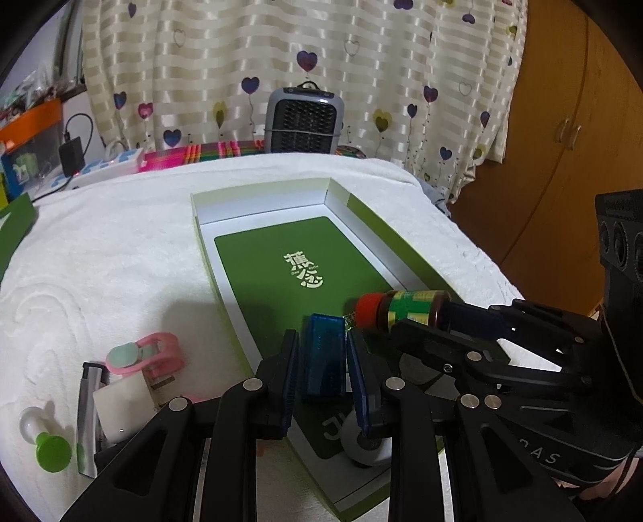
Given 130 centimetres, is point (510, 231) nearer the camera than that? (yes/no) yes
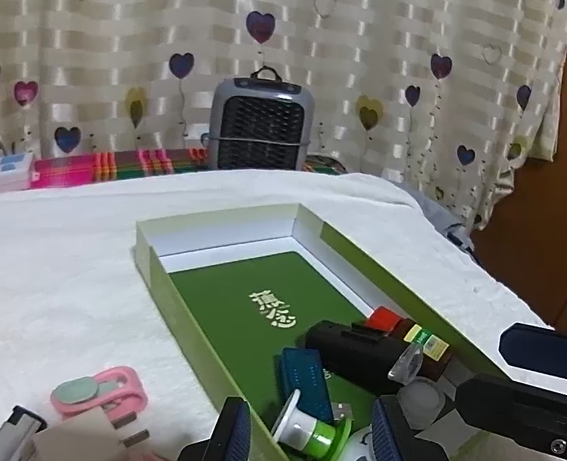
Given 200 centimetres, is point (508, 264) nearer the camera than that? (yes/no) yes
